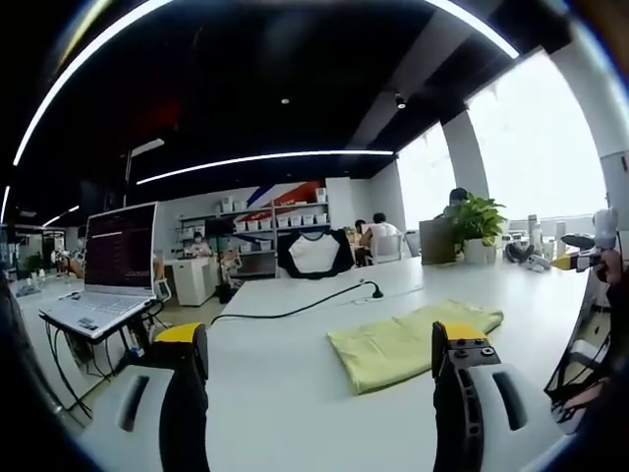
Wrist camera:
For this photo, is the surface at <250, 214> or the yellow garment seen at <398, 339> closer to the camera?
Should be the yellow garment seen at <398, 339>.
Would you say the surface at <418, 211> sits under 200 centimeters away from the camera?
No.
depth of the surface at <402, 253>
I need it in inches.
Estimated at 118.7 inches.
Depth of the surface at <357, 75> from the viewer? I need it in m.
Depth: 2.093 meters.
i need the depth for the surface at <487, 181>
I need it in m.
Approximately 2.017 meters.
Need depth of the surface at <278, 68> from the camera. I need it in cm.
The depth is 186.3 centimeters.
